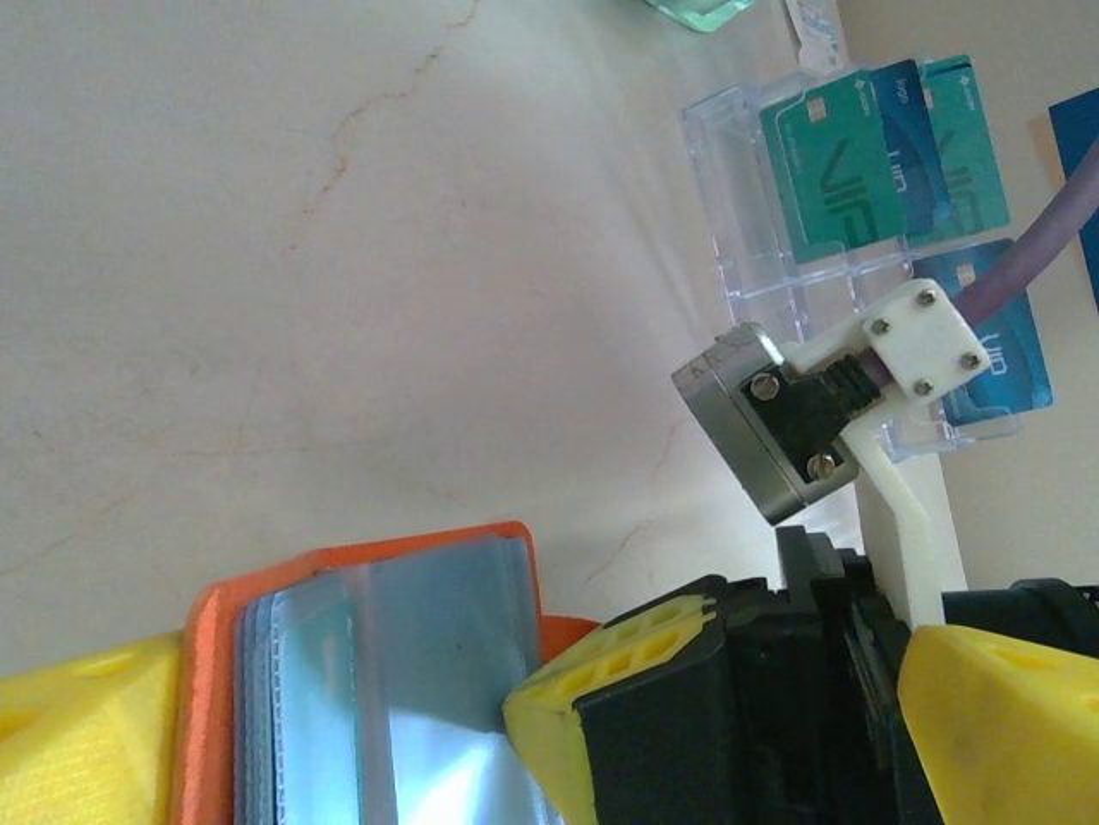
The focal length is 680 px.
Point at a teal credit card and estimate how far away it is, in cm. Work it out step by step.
Pixel: (842, 201)
Endpoints: (813, 90), (853, 248)
Size in pixels = √((853 - 813)² + (248 - 90)²) = 163 px
True size ≈ 8.2 cm
Distance = focal length · true size / size in pixels = 680 · 8.2 / 163 = 34.2 cm
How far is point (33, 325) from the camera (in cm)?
12.8
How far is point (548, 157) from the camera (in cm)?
25.5
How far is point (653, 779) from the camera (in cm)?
14.4
